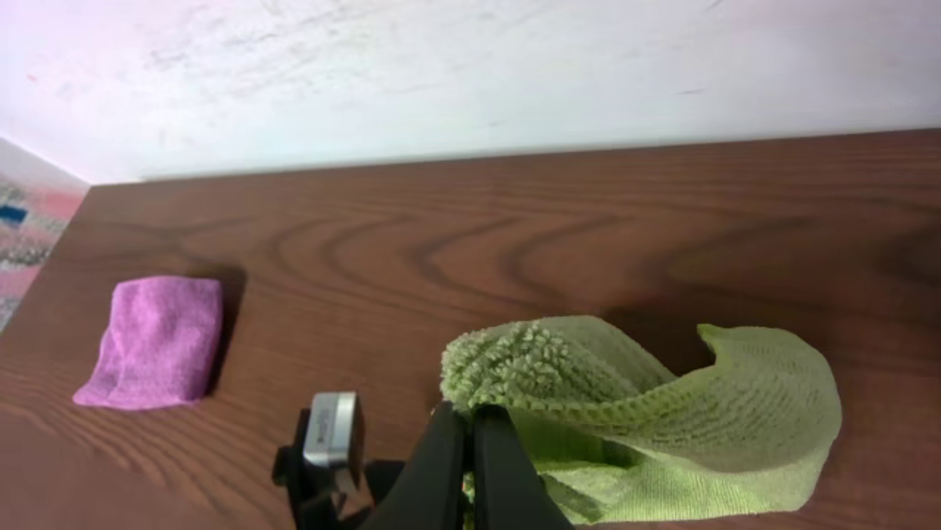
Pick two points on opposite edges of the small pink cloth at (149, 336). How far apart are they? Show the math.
Real size ≈ 12.7 cm
Edges: (143, 407), (155, 277)
Apparent size = √((155 − 143)² + (407 − 277)²) = 131 px
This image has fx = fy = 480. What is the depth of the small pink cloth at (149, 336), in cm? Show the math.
Distance from the camera = focal length × real size / apparent size = 480 × 12.7 / 131 = 46.5 cm
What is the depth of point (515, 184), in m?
0.414
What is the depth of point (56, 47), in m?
0.548
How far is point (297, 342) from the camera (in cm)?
44.4
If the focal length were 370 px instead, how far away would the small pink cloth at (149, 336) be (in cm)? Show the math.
Distance from the camera = focal length × real size / apparent size = 370 × 12.7 / 131 = 35.9 cm
